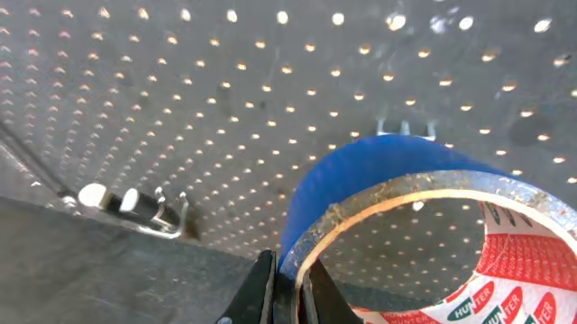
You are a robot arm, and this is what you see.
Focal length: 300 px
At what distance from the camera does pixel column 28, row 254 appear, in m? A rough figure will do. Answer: Its depth is about 0.43 m.
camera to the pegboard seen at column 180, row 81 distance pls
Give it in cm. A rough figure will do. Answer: The pegboard seen at column 180, row 81 sits about 19 cm away.
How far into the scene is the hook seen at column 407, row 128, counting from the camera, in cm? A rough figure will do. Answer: 17 cm or so.
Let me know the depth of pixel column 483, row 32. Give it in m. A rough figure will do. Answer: Looks like 0.13 m.
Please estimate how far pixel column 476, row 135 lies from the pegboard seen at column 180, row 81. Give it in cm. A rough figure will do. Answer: Around 18 cm, point to point.
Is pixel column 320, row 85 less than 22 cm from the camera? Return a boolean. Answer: True
